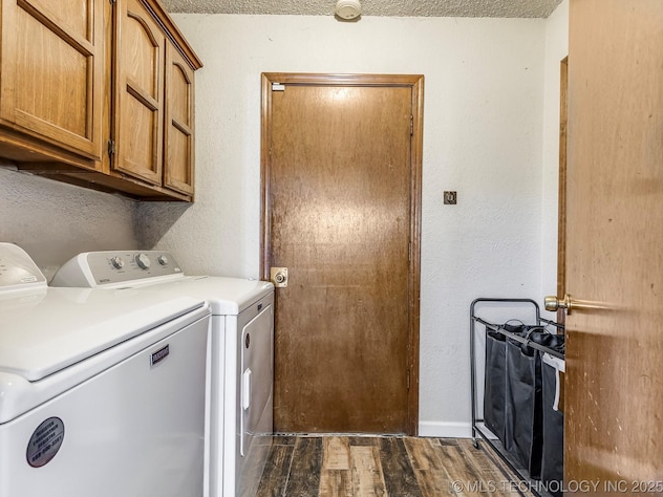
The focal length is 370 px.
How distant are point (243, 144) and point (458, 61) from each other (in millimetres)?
1296

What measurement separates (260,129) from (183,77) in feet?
1.51

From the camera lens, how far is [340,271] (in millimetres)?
2062

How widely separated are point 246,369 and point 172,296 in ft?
1.34

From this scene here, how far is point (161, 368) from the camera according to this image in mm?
819

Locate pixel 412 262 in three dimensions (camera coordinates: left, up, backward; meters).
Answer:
(-0.46, -0.08, -2.05)

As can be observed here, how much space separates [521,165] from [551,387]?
48.3 inches

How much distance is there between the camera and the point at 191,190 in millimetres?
2007

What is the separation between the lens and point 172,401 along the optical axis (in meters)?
0.88

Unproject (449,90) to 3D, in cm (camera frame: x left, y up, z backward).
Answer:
(-66, 89, -206)

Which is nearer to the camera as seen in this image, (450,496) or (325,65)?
(450,496)

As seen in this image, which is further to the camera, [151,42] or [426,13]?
[426,13]

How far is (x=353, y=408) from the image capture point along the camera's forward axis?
206cm

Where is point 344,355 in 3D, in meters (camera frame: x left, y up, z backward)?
(-0.07, -0.60, -2.05)

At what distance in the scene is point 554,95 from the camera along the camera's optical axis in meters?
1.96

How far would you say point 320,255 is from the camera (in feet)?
6.77

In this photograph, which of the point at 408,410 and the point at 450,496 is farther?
the point at 408,410

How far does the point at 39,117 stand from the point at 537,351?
6.17 feet

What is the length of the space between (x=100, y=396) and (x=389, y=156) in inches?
69.9

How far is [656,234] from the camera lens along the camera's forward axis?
26.3 inches

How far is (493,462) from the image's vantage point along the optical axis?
1.81 m
